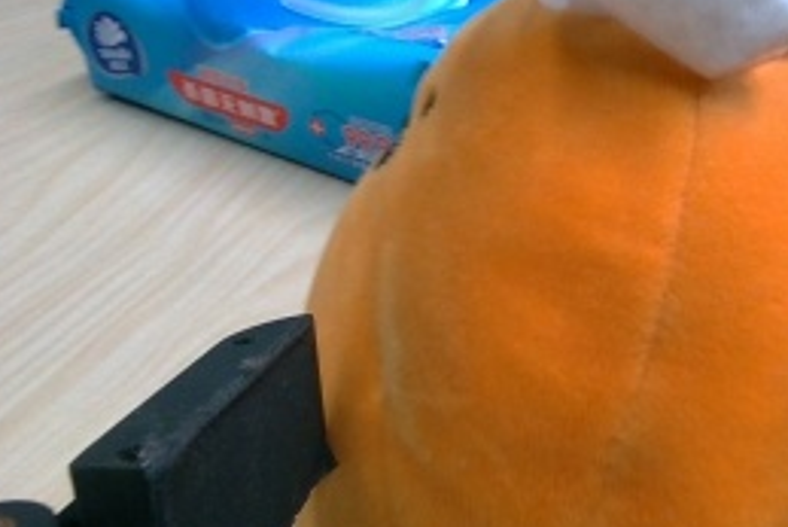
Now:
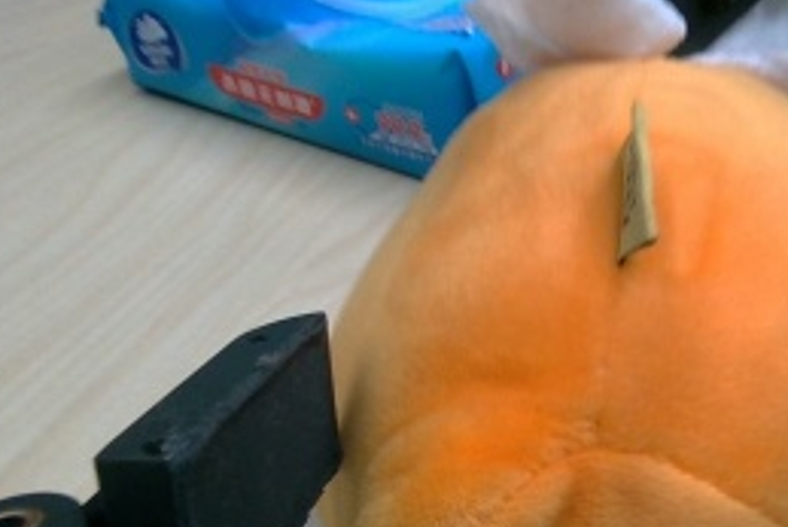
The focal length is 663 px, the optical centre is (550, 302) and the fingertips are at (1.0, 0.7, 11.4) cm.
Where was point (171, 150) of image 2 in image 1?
[128, 158]
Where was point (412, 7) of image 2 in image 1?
[385, 15]
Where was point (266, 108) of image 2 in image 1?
[229, 117]
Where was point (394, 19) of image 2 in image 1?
[364, 27]
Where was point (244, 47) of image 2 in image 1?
[206, 53]
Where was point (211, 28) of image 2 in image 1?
[170, 33]
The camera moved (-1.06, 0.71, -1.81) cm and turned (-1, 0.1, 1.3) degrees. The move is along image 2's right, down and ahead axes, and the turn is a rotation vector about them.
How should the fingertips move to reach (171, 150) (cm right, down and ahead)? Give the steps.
Match in image 1: (128, 158)
Lens distortion: small
Corrected for the turn = (128, 158) rotated by (1, -0.1, -1.3) degrees = (121, 155)
Parallax in x = 121 - 171 = -50 px
Pixels from centre = 121 - 550 = -429 px
Depth = (focal length × move right - pixels from centre × move ahead) / parallax = (663 × (-1.06) - (-429) × (-1.81)) / (-50) = (-702.78 - 776.49) / (-50) = -1479.27 / (-50) = 29.6 cm
Right of the camera ≈ -17.1 cm
Down from the camera ≈ -6.8 cm
Offset = (right, down, depth) - fingertips = (-17.1, -6.8, 29.6) - (1.0, 0.7, 11.4) = (-18.1, -7.5, 18.2) cm
If I closed now, would that point be between the fingertips? no
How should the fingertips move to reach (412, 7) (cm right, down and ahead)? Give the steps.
Match in image 1: (385, 15)
Lens distortion: small
Corrected for the turn = (385, 15) rotated by (1, -0.1, -1.3) degrees = (376, 5)
Parallax in x = 376 - 412 = -36 px
Pixels from centre = 376 - 550 = -174 px
Depth = (focal length × move right - pixels from centre × move ahead) / parallax = (663 × (-1.06) - (-174) × (-1.81)) / (-36) = (-702.78 - 314.94) / (-36) = -1017.72 / (-36) = 28.3 cm
Right of the camera ≈ -6.0 cm
Down from the camera ≈ -12.7 cm
Offset = (right, down, depth) - fingertips = (-6.0, -12.7, 28.3) - (1.0, 0.7, 11.4) = (-7.0, -13.4, 16.9) cm
If I closed now, would that point be between the fingertips? no
